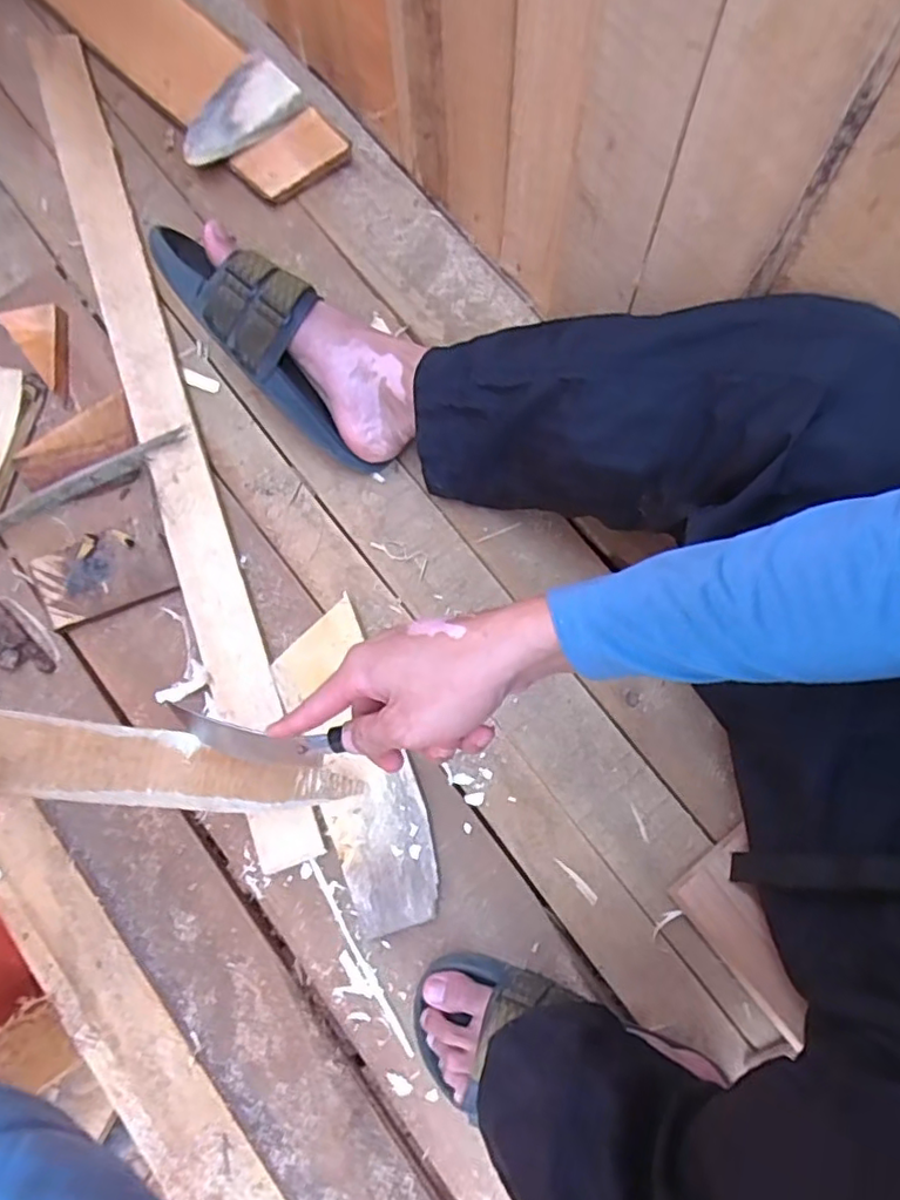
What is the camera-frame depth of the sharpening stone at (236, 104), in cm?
75.9
